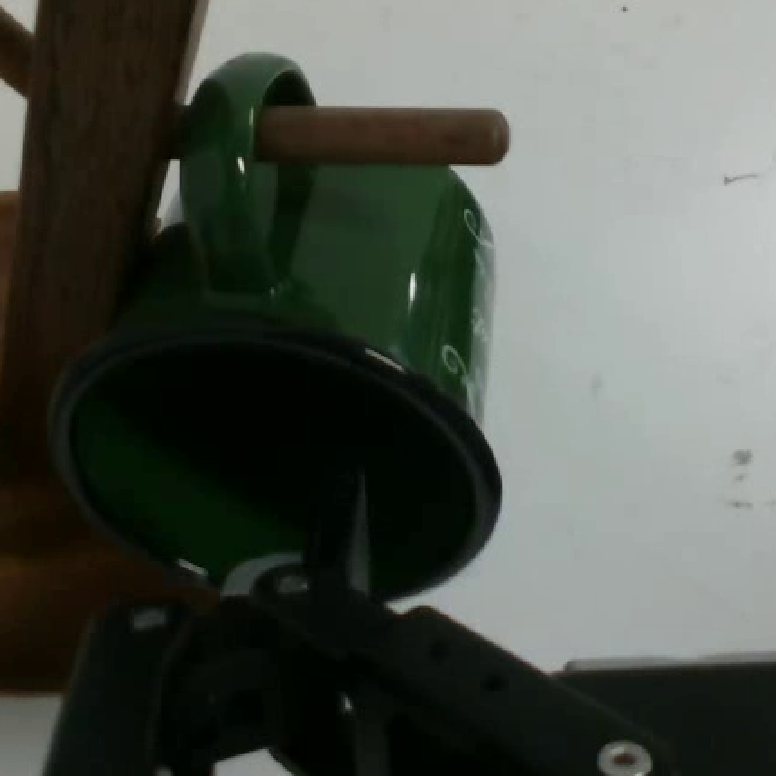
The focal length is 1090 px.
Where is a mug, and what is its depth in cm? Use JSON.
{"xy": [300, 336], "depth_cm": 19.0}
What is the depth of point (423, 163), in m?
0.19
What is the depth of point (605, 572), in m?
0.35
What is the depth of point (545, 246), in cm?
41.9
